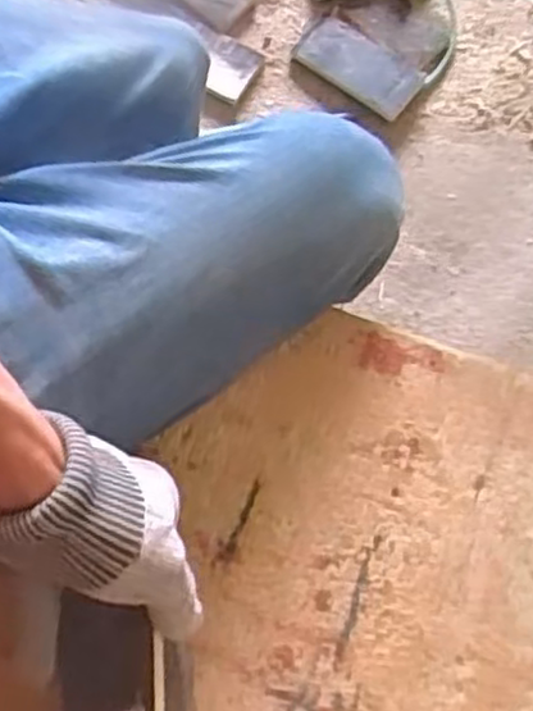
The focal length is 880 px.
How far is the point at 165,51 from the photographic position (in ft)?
2.130

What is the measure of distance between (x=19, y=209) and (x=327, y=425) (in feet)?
0.692

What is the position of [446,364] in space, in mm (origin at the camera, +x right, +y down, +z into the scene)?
(104, 3, 528)

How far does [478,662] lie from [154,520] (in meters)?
0.207

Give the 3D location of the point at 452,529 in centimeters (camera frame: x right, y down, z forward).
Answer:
(10.1, 9.3, 50.9)

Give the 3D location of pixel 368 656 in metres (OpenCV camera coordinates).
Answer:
(0.052, 0.156, 0.494)

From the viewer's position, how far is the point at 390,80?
49.98 inches

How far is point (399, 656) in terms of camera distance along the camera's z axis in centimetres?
49.5

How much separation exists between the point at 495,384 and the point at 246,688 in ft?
0.707

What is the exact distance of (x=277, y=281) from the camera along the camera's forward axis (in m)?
0.471

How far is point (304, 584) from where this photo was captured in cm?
50.0

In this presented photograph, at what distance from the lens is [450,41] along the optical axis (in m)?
1.295

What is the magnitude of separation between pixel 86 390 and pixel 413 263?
33.58 inches

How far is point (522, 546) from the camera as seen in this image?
50.8cm

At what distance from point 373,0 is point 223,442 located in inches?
38.81

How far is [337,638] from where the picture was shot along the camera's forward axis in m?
0.495

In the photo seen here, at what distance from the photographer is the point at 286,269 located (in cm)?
47.3

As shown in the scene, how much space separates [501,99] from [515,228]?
20.3 cm
